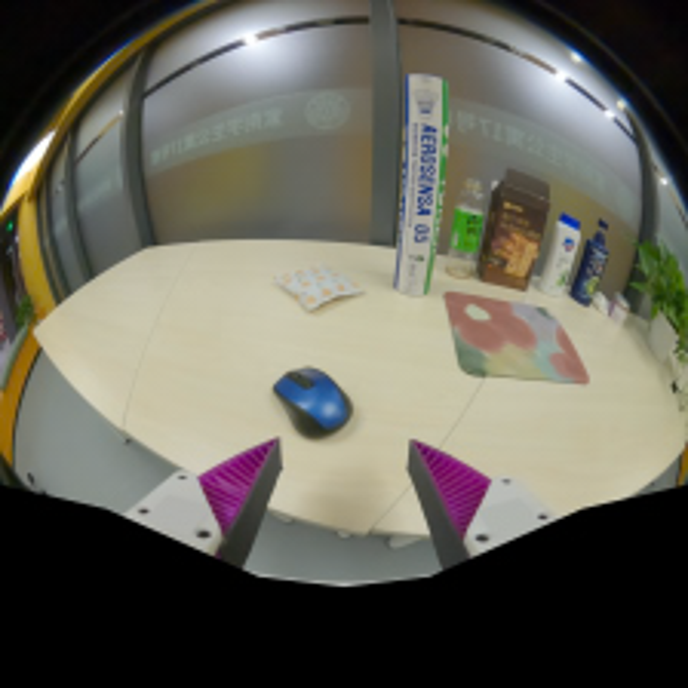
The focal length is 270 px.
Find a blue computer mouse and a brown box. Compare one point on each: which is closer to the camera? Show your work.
Blue computer mouse: at (311, 397), depth ≈ 25.0 cm
Brown box: at (517, 228), depth ≈ 41.0 cm
Comparison: 25.0 < 41.0
Answer: blue computer mouse
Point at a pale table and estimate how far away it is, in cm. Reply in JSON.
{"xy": [185, 339], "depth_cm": 36.6}
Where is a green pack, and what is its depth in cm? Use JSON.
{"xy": [471, 228], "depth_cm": 44.0}
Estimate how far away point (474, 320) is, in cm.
39.9
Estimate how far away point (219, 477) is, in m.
0.105
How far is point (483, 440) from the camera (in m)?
0.244
